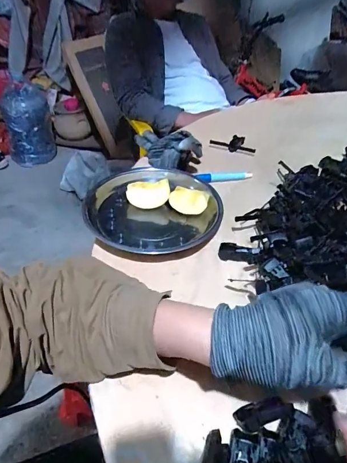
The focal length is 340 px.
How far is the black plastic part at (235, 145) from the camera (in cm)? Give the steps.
Edge pixels: (209, 144), (254, 148)
Real size ≈ 8.4 cm
Size in the image = √((254 − 209)² + (148 − 144)²) = 45 px
Distance from the camera = focal length × real size ÷ size in the image = 340 × 8.4 ÷ 45 = 63.5 cm
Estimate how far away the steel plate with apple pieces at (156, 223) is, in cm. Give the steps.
Edge pixels: (82, 211), (223, 211)
Real size ≈ 19.5 cm
Size in the image = 223 − 82 = 141 px
Distance from the camera = focal length × real size ÷ size in the image = 340 × 19.5 ÷ 141 = 47.0 cm
